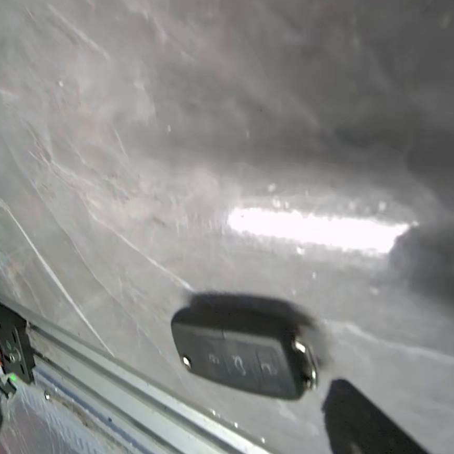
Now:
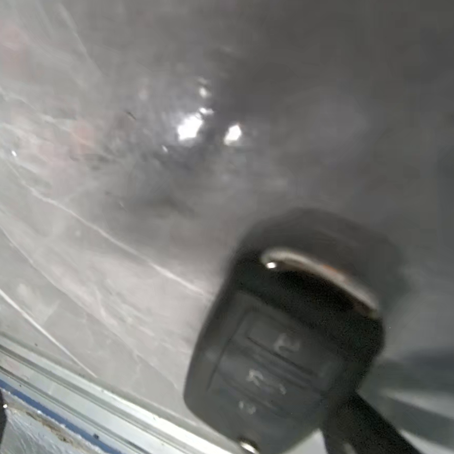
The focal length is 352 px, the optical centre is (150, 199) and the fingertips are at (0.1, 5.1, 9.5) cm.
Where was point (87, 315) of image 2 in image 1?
[113, 301]
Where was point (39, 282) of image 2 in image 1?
[89, 278]
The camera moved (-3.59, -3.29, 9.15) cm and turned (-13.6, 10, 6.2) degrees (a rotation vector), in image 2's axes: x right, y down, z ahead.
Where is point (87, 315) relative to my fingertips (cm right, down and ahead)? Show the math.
In image 1: (113, 301)
Lens distortion: small
With the camera's turn undone = (113, 301) rotated by (13.6, -10, -6.2) degrees = (59, 223)
Disparity in y = 223 - 315 = -92 px
Pixels from centre = 223 - 199 = 24 px
Depth = (focal length * move down - pixels from centre * move ahead) / disparity = (352 * (-3.29) - 24 * 9.15) / (-92) = (-1158.08 - 219.6) / (-92) = -1377.68 / (-92) = 15.0 cm
Right of the camera ≈ -2.7 cm
Down from the camera ≈ 4.6 cm
From the fingertips = (right, down, depth) - fingertips = (-2.7, 4.6, 15.0) - (0.1, 5.1, 9.5) = (-2.8, -0.5, 5.5) cm
Would the fingertips close on that exact spot? no
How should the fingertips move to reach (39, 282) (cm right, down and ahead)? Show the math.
In image 1: (89, 278)
Lens distortion: small
With the camera's turn undone = (89, 278) rotated by (13.6, -10, -6.2) degrees = (30, 204)
Disparity in y = 204 - 282 = -78 px
Pixels from centre = 204 - 199 = 5 px
Depth = (focal length * move down - pixels from centre * move ahead) / disparity = (352 * (-3.29) - 5 * 9.15) / (-78) = (-1158.08 - 45.75) / (-78) = -1203.83 / (-78) = 15.4 cm
Right of the camera ≈ -4.9 cm
Down from the camera ≈ 3.4 cm
From the fingertips = (right, down, depth) - fingertips = (-4.9, 3.4, 15.4) - (0.1, 5.1, 9.5) = (-5.0, -1.7, 5.9) cm
Would the fingertips close on that exact spot? no
